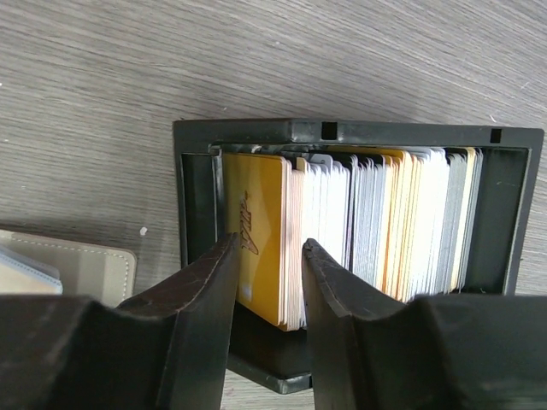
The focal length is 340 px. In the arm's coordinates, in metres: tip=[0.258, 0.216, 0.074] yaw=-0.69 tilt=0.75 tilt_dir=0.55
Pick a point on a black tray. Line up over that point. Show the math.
Black tray: pixel (267, 354)
Spot straight below the gripper: (266, 243)
Error right in the image ≈ -0.001 m
Error up in the image ≈ -0.052 m
Image right, in the arm's axes = (cos(yaw), sin(yaw)) = (cos(-0.69), sin(-0.69)) = (0.771, -0.637)
Image up, in the arm's axes = (-sin(yaw), cos(yaw)) = (0.637, 0.771)
Move = error right × image right + error up × image up = -0.001 × (0.771, -0.637) + (-0.052) × (0.637, 0.771) = (-0.034, -0.039) m
New position = tip + move = (0.258, 0.216) + (-0.034, -0.039) = (0.224, 0.177) m
Length of the move = √((-0.034)² + (-0.039)²) = 0.052 m
Already lined up (within 0.02 m)? 0.052 ≥ 0.02, so no
